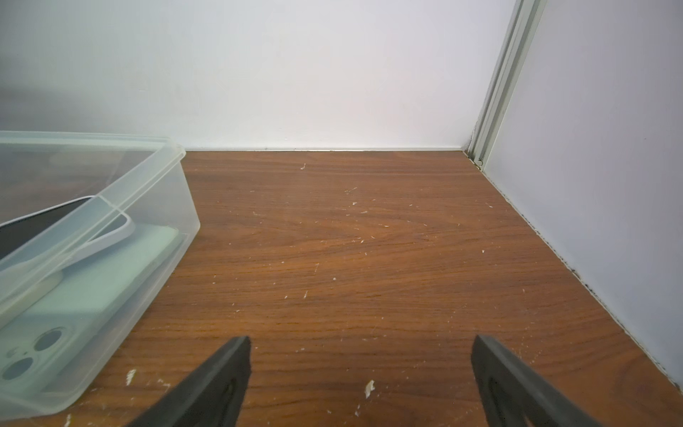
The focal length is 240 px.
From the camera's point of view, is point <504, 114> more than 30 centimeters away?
Yep.
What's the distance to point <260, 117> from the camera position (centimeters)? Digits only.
43.2
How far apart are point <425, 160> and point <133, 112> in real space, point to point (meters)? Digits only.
0.525
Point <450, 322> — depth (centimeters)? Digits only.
20.8
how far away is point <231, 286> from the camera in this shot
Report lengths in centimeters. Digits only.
23.1
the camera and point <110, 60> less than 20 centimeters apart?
Nope.
